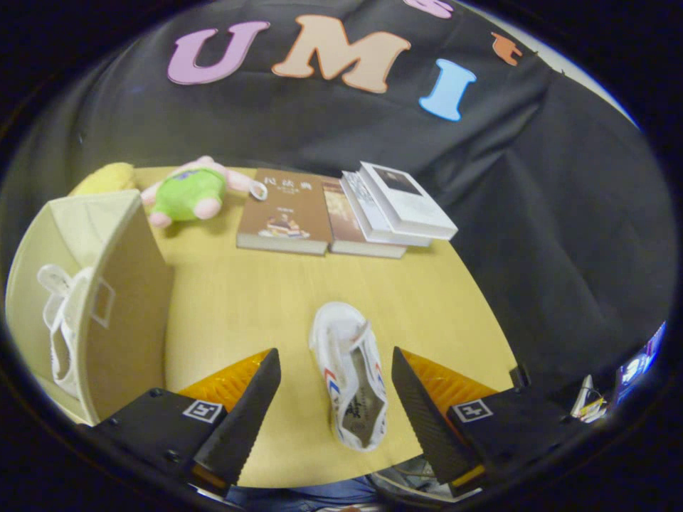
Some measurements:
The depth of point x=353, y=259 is 45.9 cm.
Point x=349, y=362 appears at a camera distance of 23.7 cm.
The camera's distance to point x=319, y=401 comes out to 24.8 cm.
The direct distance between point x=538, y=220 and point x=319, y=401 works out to 94.8 cm.
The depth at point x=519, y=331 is 67.0 cm.
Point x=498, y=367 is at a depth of 35.3 cm.
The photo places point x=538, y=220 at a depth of 64.0 cm.
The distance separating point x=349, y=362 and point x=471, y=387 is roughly 17.6 cm.
